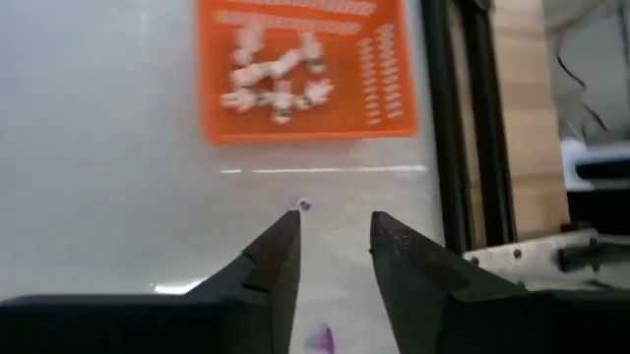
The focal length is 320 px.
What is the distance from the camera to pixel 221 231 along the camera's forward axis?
239mm

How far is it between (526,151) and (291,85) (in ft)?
0.896

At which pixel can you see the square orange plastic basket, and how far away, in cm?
[299, 72], 26.5 cm

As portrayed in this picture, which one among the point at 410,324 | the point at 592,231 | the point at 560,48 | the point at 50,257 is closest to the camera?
the point at 410,324

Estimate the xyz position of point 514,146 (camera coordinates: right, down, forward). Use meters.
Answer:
(0.220, -0.032, 0.345)

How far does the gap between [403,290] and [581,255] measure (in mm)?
362

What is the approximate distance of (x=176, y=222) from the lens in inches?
9.02

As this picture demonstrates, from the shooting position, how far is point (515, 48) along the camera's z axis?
0.361 m

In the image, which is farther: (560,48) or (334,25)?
(560,48)

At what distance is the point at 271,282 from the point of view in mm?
62

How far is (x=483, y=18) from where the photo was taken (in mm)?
326

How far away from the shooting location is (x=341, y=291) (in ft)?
0.872

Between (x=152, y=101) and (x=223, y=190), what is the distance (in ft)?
0.269

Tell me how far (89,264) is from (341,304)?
0.186 m

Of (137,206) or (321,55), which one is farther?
(321,55)

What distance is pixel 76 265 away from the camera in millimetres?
207

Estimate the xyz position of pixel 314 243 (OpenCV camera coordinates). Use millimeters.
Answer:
(2, 55, 262)

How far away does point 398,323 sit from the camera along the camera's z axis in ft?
0.278
